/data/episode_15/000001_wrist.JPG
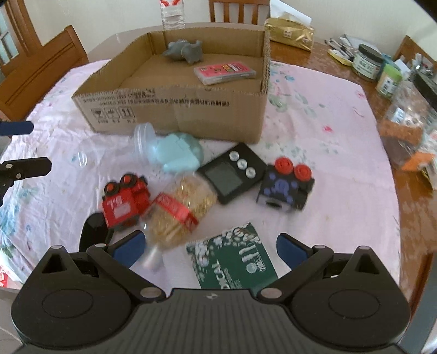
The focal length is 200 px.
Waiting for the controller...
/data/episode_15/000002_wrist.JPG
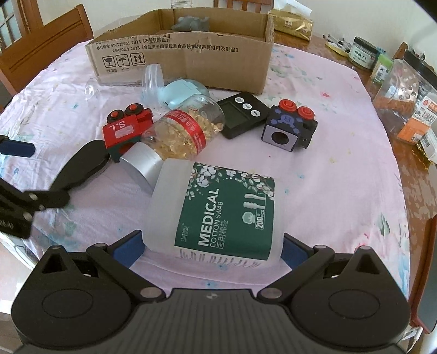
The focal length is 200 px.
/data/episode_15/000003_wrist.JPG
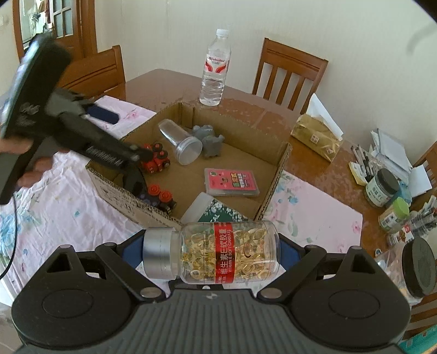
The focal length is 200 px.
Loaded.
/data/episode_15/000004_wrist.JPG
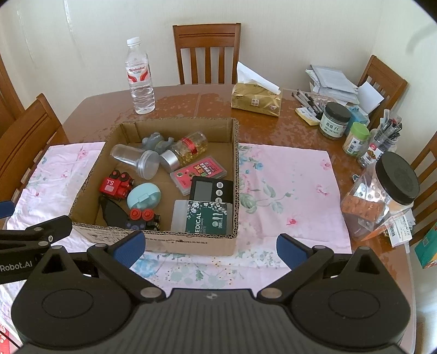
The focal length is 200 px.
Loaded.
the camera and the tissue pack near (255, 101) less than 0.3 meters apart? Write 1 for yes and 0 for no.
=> 0
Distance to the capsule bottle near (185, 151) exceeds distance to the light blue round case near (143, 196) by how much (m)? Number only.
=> 0.048
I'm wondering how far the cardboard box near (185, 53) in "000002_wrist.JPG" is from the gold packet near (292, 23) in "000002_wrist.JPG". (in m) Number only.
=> 0.412
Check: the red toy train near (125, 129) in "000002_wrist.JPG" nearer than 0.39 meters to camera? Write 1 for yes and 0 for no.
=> 1
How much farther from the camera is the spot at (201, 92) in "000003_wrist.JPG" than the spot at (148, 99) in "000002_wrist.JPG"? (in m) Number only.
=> 0.333
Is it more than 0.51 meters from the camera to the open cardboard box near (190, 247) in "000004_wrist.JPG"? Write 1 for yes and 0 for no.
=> 0
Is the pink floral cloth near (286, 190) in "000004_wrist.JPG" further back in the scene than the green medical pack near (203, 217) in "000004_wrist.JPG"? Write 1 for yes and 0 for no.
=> 1
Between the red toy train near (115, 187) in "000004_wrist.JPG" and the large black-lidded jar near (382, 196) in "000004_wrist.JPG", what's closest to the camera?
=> large black-lidded jar
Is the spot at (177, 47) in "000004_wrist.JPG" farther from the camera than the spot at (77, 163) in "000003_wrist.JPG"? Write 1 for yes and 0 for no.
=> 1
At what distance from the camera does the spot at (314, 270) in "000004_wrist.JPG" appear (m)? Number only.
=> 0.067
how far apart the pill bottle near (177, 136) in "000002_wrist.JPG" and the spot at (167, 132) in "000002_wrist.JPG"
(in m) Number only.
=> 0.008
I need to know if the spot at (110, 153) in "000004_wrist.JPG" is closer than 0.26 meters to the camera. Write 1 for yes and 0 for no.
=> 0
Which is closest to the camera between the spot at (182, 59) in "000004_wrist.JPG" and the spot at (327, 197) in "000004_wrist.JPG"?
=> spot at (327, 197) in "000004_wrist.JPG"
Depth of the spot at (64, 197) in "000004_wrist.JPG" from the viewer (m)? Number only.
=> 0.348
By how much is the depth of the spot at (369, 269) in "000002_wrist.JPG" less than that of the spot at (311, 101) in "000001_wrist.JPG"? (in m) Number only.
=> 0.233
